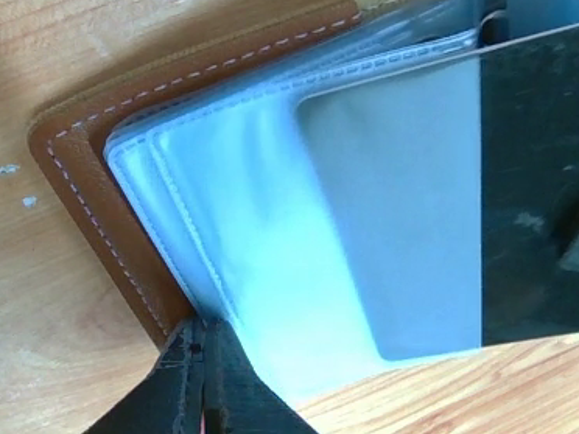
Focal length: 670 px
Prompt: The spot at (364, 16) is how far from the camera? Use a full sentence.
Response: The camera sees the spot at (364, 16) at a depth of 4.7 in.

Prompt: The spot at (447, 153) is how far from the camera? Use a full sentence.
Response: The camera sees the spot at (447, 153) at a depth of 4.8 in.

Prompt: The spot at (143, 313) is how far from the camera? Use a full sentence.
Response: The camera sees the spot at (143, 313) at a depth of 5.4 in.

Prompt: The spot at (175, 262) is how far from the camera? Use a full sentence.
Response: The camera sees the spot at (175, 262) at a depth of 5.0 in.

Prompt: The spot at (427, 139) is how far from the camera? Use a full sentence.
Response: The camera sees the spot at (427, 139) at a depth of 4.7 in.

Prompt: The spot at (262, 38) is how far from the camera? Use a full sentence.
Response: The camera sees the spot at (262, 38) at a depth of 4.6 in.

